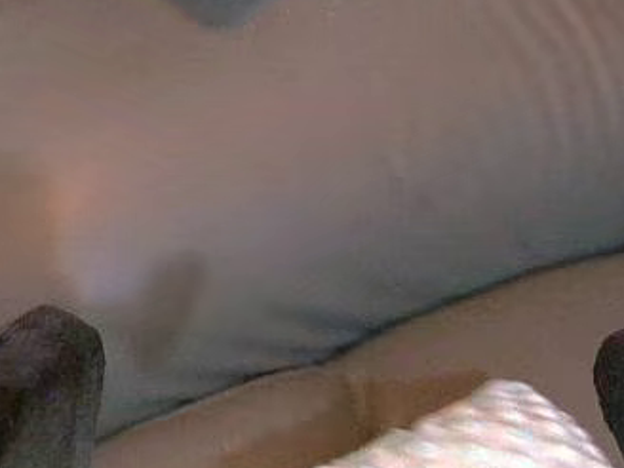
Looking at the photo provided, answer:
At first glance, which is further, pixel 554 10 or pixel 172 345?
pixel 554 10

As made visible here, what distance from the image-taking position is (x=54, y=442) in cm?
7.9

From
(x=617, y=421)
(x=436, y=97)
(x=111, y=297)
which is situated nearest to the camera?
(x=617, y=421)

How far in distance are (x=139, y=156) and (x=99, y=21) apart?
108 millimetres

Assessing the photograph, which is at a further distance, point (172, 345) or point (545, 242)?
point (545, 242)

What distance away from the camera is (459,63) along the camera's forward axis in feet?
1.417

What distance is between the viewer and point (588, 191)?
45.9 centimetres

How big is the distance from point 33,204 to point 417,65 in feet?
0.694

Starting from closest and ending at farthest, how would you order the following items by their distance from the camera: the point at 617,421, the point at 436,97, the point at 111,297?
the point at 617,421 < the point at 111,297 < the point at 436,97

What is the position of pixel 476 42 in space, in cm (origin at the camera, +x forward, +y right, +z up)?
(44.1, 9.1, 10.5)

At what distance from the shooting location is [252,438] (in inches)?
15.64

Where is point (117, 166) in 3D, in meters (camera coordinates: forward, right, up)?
(0.368, -0.093, 0.032)

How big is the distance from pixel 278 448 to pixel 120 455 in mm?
81

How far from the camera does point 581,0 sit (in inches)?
18.74

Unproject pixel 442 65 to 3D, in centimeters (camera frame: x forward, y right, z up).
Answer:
(42.9, 7.0, 9.0)

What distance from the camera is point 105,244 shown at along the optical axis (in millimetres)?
353

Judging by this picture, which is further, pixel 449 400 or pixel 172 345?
pixel 449 400

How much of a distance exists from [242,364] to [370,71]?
0.167m

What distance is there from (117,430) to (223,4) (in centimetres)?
23.9

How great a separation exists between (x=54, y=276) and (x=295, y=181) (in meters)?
0.123

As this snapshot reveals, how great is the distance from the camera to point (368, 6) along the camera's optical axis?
43.8cm

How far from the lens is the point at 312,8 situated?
17.07 inches

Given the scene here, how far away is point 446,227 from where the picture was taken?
420mm
